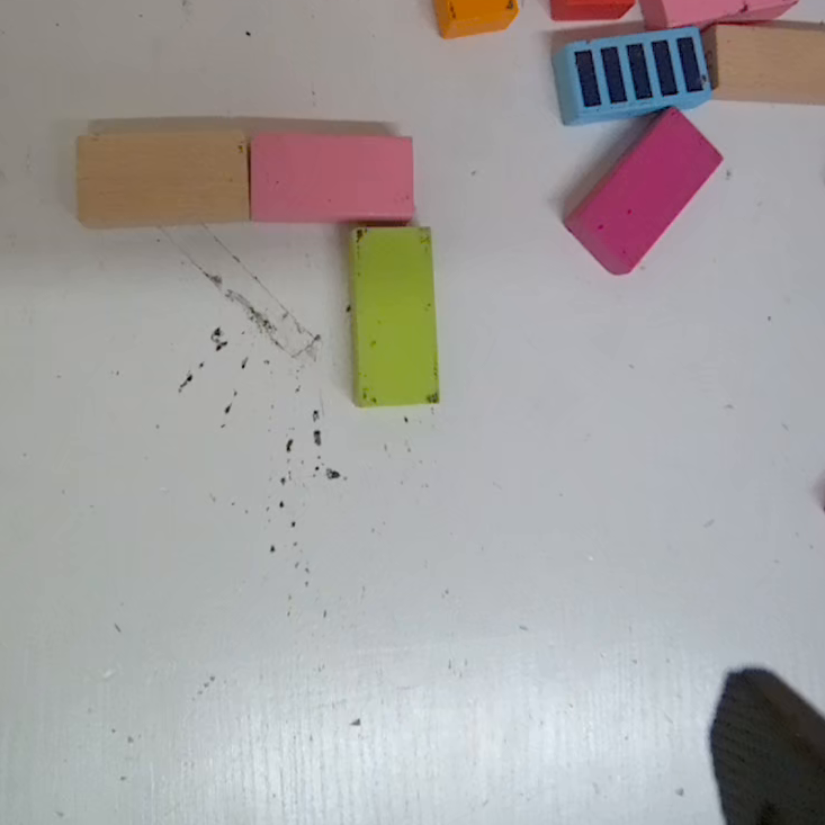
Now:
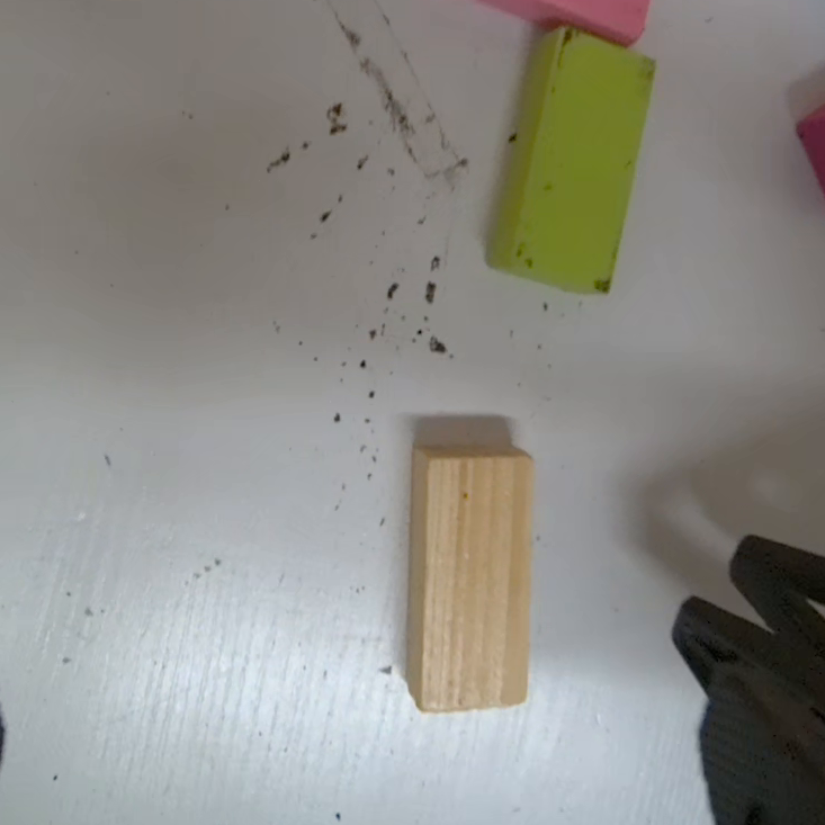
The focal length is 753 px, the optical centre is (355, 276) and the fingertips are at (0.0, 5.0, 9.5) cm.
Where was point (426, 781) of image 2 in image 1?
[408, 799]
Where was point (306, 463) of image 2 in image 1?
[257, 587]
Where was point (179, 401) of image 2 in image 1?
[156, 571]
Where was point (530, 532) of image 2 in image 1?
[439, 589]
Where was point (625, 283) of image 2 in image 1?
[452, 390]
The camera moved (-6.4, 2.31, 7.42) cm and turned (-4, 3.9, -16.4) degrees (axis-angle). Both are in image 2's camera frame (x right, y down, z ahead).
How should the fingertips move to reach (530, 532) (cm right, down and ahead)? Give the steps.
Match in image 1: (439, 589)
Lens distortion: small
With the camera's turn undone = (439, 589) rotated by (4, -3.9, 16.4) degrees = (305, 533)
Parallax in x = 305 - 530 = -225 px
Pixels from centre = 305 - 355 = -50 px
Depth = (focal length · move right - pixels from centre · move ahead) / parallax = (753 · (-6.4) - (-50) · 7.42) / (-225) = (-4819.2 - (-371)) / (-225) = -4448.2 / (-225) = 19.8 cm
Right of the camera ≈ 4.6 cm
Down from the camera ≈ 6.3 cm
Offset = (right, down, depth) - fingertips = (4.6, 6.3, 19.8) - (0.0, 5.0, 9.5) = (4.6, 1.3, 10.3) cm
Between the fingers? no
